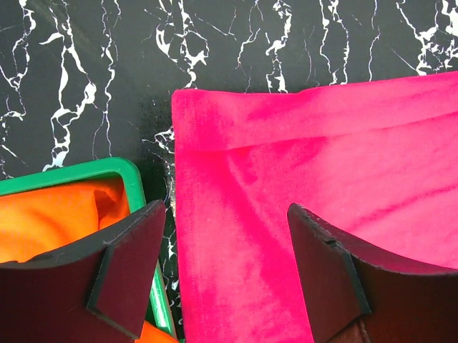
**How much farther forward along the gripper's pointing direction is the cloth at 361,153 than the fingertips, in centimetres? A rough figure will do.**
12 centimetres ahead.

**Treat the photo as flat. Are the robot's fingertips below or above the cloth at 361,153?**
In the photo, the robot's fingertips are below the cloth at 361,153.

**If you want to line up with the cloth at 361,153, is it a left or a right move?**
Confirmed: right.

